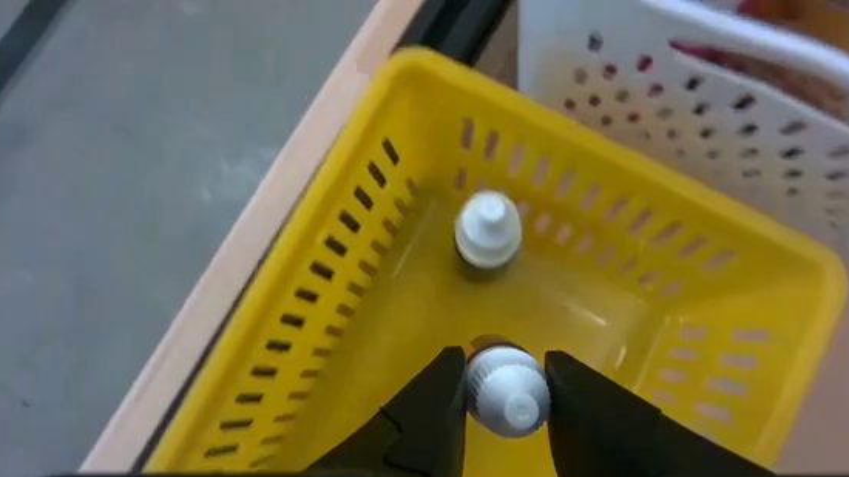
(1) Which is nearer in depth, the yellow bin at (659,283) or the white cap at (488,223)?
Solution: white cap
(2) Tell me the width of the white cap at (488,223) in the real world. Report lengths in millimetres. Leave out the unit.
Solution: 16
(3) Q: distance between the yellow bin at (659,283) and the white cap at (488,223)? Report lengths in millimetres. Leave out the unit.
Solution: 63
